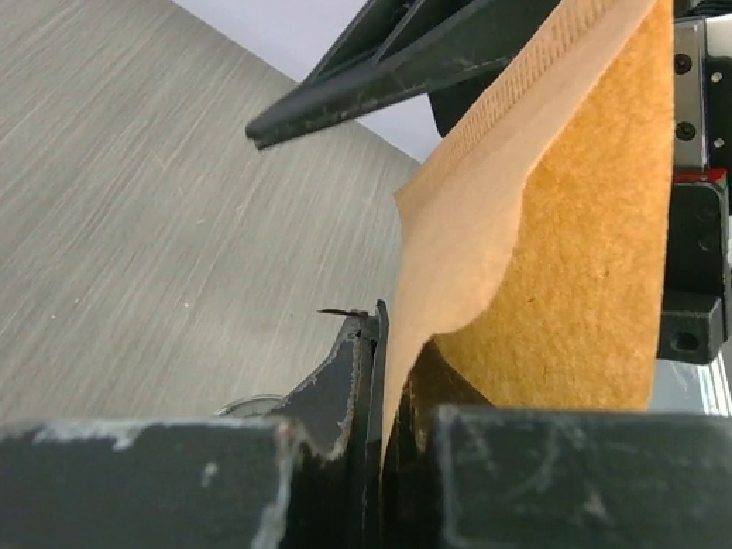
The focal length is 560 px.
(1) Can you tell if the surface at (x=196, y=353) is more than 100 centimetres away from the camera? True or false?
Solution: false
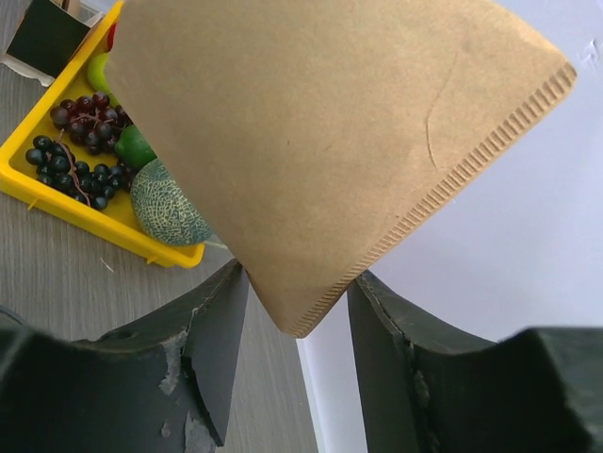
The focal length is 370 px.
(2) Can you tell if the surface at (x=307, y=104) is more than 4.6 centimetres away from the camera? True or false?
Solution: true
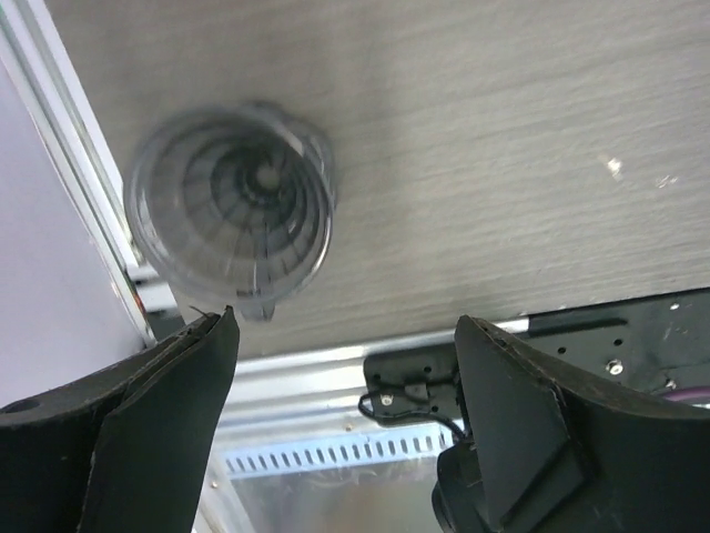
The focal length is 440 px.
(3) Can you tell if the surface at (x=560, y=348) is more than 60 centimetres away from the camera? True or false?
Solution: false
